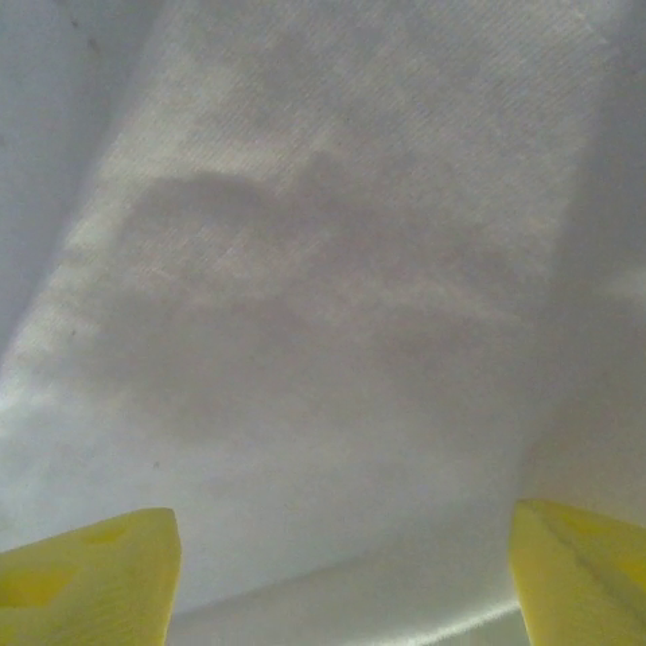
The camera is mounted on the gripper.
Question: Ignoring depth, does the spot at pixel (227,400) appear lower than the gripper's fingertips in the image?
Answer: no

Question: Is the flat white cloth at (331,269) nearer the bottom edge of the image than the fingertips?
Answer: no

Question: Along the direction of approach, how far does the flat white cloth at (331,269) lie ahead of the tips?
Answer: 1.7 cm

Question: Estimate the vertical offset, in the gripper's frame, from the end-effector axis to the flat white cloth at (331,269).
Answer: 4.2 cm up

